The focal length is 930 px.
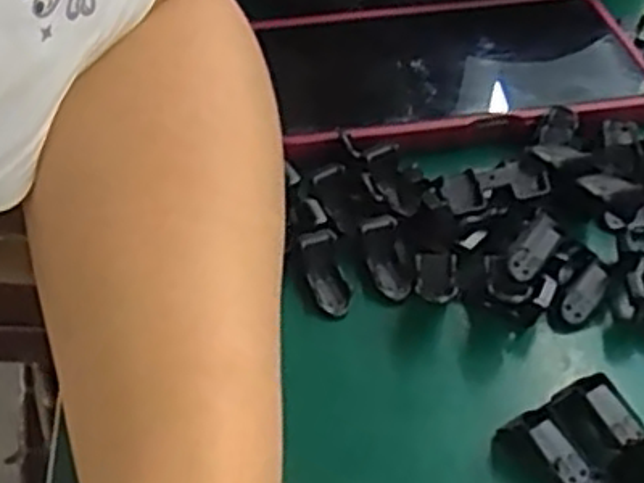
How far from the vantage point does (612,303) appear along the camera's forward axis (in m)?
0.332

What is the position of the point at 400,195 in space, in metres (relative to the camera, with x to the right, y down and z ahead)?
(0.028, -0.017, 0.339)

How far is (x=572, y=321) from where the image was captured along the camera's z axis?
319 mm

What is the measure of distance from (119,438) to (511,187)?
0.565 ft

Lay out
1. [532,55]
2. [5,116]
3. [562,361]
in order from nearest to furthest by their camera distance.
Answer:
1. [5,116]
2. [562,361]
3. [532,55]

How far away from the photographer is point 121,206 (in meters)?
0.261

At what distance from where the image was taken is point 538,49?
441 millimetres

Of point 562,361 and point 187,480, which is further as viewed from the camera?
point 562,361

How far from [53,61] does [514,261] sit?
0.532 feet

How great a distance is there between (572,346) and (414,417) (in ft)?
0.207

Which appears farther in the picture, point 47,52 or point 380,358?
point 380,358

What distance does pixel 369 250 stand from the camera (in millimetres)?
329

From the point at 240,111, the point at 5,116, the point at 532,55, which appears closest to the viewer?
the point at 5,116

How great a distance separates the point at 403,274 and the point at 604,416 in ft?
0.260

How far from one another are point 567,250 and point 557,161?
3.3 cm

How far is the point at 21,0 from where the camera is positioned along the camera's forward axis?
245mm

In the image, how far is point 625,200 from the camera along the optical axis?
321mm

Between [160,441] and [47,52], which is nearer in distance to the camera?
[160,441]

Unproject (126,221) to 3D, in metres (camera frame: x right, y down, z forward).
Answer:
(-0.055, -0.006, 0.258)

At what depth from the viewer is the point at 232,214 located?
264mm

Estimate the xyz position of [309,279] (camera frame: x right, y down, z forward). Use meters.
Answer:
(-0.005, 0.013, 0.320)

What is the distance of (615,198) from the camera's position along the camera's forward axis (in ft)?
1.053

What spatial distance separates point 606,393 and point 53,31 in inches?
7.64
